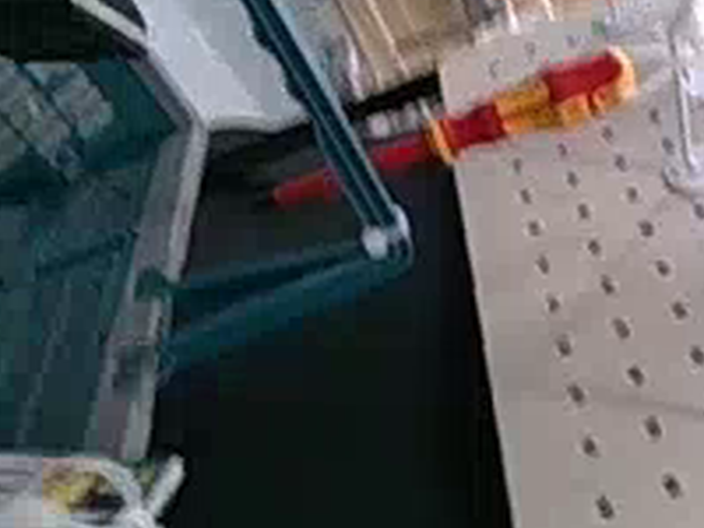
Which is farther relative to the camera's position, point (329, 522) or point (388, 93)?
point (388, 93)

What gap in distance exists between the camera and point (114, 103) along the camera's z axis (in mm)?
435

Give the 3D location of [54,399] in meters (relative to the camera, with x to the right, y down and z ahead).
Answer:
(-0.114, 0.054, 0.325)

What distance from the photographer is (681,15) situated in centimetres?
47.2

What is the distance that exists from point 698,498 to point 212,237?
40.2cm

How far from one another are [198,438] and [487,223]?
0.21 meters

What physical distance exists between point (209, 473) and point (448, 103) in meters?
0.29

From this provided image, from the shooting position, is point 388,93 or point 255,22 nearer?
point 255,22

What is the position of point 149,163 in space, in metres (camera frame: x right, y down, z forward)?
(-0.099, -0.050, 0.420)

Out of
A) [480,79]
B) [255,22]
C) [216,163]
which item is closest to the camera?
[255,22]

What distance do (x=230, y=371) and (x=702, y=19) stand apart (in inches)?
14.92

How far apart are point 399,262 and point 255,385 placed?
0.663 feet

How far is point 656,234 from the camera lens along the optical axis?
0.38 meters

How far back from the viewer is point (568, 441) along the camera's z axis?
324 mm

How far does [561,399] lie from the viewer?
0.34 metres

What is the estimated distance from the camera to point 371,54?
466.5 centimetres

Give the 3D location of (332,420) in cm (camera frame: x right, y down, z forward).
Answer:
(-0.9, 8.6, 42.1)

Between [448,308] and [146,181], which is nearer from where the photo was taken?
[146,181]

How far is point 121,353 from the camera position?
12.70 inches

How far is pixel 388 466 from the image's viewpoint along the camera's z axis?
1.257 feet

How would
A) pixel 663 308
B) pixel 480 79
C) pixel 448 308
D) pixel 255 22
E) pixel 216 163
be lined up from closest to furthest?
pixel 255 22 → pixel 663 308 → pixel 448 308 → pixel 480 79 → pixel 216 163

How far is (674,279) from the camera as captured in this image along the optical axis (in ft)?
1.16

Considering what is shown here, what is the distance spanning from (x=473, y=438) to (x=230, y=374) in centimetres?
17.4
